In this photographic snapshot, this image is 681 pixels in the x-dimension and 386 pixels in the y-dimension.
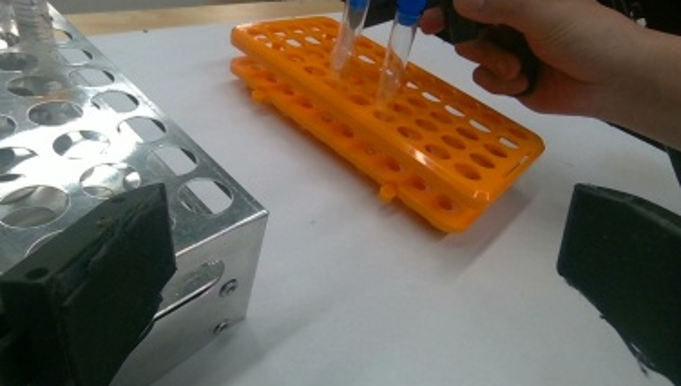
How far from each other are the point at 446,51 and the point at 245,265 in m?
0.49

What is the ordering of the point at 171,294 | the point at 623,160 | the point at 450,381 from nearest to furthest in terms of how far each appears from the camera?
1. the point at 171,294
2. the point at 450,381
3. the point at 623,160

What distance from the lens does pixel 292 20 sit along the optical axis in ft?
1.20

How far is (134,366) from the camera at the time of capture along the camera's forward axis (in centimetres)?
14.0

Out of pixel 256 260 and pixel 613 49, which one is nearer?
pixel 256 260

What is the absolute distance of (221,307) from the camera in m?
0.16

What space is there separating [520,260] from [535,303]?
3.5cm

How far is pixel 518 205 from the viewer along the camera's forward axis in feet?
1.05

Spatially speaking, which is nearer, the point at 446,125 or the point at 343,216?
the point at 343,216

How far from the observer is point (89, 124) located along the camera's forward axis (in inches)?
6.01

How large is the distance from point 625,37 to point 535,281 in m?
0.16

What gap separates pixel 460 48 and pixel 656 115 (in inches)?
5.36

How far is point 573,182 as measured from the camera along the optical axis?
1.222 ft

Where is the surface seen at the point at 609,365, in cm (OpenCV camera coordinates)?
(15.1, 9.7, 22.6)

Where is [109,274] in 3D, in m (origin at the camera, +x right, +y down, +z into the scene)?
(-0.039, 0.014, 0.065)

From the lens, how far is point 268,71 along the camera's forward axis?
304 millimetres

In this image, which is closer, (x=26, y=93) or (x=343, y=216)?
(x=26, y=93)

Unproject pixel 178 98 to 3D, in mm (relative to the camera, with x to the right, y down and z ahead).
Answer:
(-131, -76, 311)

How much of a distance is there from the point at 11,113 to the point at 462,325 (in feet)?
0.76

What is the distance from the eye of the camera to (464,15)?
246mm

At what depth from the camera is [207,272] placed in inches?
5.49

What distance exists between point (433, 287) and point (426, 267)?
0.01 metres

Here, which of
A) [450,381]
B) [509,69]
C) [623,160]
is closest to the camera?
[450,381]
